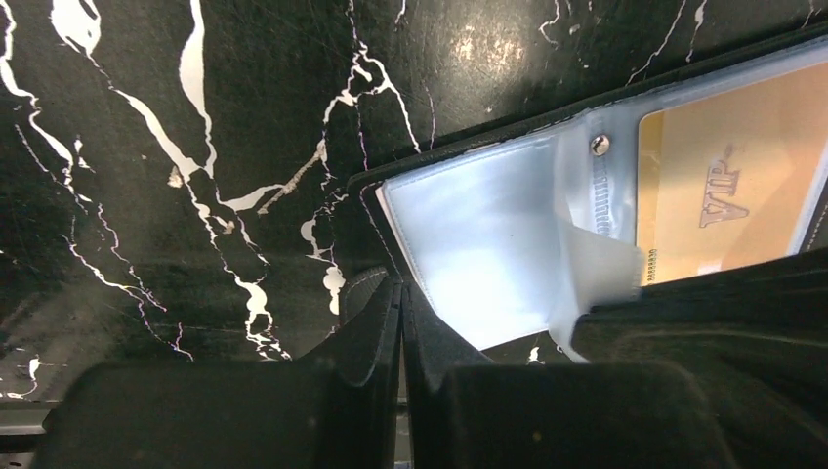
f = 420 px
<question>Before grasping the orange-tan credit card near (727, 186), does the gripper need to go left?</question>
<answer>No.</answer>
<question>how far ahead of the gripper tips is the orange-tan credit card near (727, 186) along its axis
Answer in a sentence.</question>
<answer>The forward distance from the fingertips along the gripper's axis to the orange-tan credit card near (727, 186) is 1.9 centimetres.</answer>
